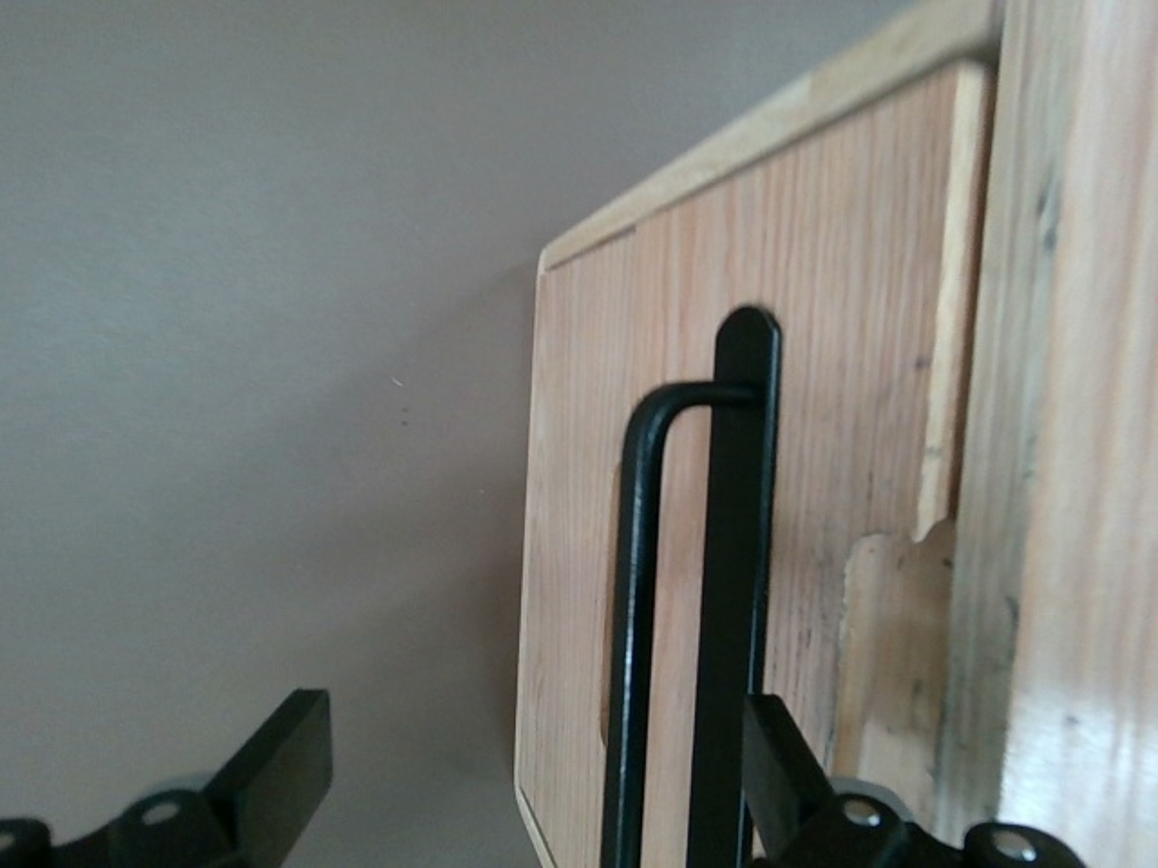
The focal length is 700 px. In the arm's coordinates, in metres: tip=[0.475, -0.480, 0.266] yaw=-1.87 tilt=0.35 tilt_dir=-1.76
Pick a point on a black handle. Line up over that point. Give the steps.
Black handle: at (733, 597)
Spot straight below the gripper: (409, 483)
Offset right in the picture ≈ 0.051 m
Offset up in the picture ≈ 0.012 m (as if seen from straight overhead; perspective puts the point's pixel below the landing spot)
Picture right, in the arm's axes = (cos(yaw), sin(yaw)) = (cos(-1.87), sin(-1.87)) = (-0.295, -0.956)
Picture up, in the arm's axes = (-sin(yaw), cos(yaw)) = (0.956, -0.295)
Move = offset right × picture right + offset up × picture up = 0.051 × (-0.295, -0.956) + 0.012 × (0.956, -0.295) = (-0.004, -0.052) m
Target = tip + move = (0.475, -0.480) + (-0.004, -0.052) = (0.471, -0.532) m
Length of the move = √((-0.004)² + (-0.052)²) = 0.052 m
Already lined up (within 0.02 m)? 0.052 ≥ 0.02, so no
